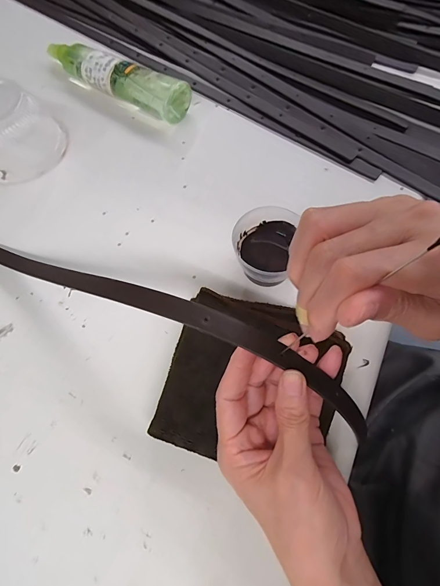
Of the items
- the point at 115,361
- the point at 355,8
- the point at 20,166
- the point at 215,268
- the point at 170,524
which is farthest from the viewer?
the point at 355,8

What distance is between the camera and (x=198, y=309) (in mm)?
204

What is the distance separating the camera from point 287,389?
19.4 cm

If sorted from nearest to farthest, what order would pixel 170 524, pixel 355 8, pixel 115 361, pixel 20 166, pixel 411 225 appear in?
pixel 411 225 → pixel 170 524 → pixel 115 361 → pixel 20 166 → pixel 355 8

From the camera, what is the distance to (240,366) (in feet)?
0.665

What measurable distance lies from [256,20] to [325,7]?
0.322 ft

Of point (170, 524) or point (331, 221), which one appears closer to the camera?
point (331, 221)

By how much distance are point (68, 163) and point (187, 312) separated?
0.285m

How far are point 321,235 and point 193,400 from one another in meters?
0.157

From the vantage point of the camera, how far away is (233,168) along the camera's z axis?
0.377 m

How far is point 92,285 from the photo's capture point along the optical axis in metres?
0.243

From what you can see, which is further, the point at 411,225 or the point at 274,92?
the point at 274,92

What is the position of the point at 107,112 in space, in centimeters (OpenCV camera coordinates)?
(-14.3, -22.9, 41.4)

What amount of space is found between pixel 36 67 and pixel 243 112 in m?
0.300

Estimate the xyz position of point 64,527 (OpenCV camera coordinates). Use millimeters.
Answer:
(-115, 174, 241)

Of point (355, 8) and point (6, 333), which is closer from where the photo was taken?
point (6, 333)

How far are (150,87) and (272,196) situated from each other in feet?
0.647

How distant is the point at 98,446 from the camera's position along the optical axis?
25.6 cm

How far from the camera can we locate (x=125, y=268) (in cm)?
31.9

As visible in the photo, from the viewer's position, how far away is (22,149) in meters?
0.382

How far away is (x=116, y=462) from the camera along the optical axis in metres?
0.251

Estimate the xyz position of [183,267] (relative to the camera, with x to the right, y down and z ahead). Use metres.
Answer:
(-0.035, -0.025, 0.319)

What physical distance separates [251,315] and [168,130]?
26.4 centimetres
